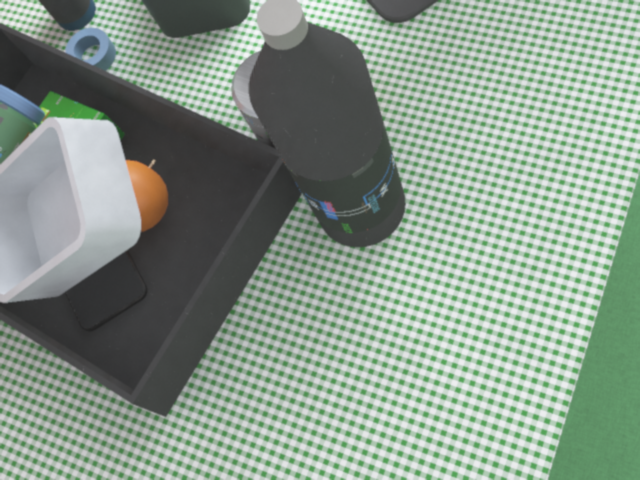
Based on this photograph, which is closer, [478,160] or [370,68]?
[478,160]

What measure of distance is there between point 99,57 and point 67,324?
301mm

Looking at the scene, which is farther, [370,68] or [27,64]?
[27,64]

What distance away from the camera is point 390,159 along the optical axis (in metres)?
0.69

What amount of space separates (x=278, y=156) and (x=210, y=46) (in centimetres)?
22.2

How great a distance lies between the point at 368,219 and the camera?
72.8 cm

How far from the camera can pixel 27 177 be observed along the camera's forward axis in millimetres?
765

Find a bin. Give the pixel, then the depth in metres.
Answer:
(53, 211), 0.775 metres

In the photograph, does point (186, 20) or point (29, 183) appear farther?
point (186, 20)

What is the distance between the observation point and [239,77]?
0.75 metres

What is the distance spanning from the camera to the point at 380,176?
0.68 m

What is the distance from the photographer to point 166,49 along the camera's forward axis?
91.9 centimetres

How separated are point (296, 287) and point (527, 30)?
0.35 m

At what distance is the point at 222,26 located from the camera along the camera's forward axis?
2.977 ft

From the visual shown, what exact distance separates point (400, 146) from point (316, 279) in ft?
0.52

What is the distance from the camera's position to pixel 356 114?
1.902ft

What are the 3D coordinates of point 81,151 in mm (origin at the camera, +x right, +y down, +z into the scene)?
(-194, -72, 668)

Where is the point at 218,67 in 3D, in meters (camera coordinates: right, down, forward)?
(-0.111, -0.188, 0.895)
